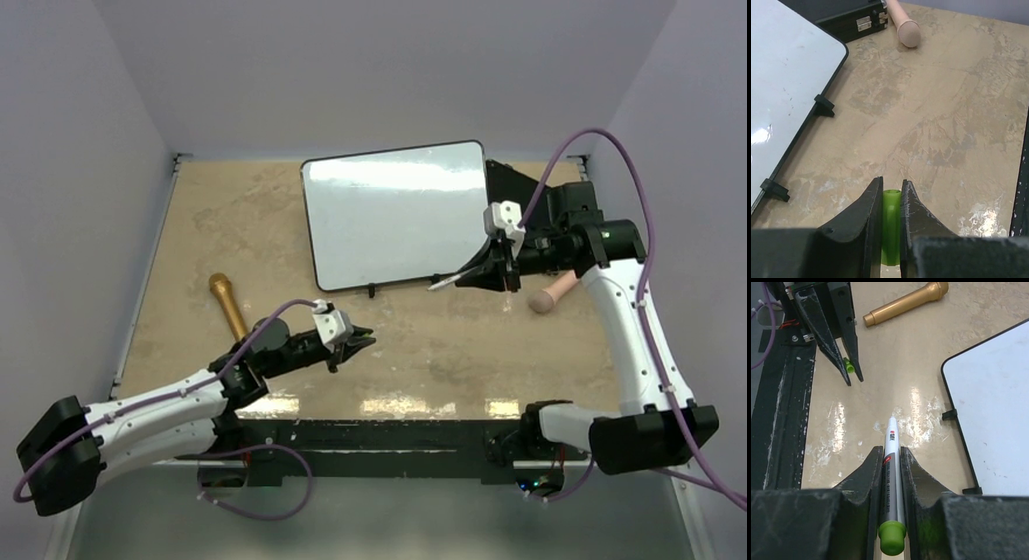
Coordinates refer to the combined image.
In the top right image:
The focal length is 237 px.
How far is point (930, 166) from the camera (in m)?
0.336
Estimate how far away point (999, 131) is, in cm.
37.1
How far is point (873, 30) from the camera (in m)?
0.528
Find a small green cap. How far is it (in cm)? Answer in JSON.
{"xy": [890, 226], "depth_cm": 12.1}
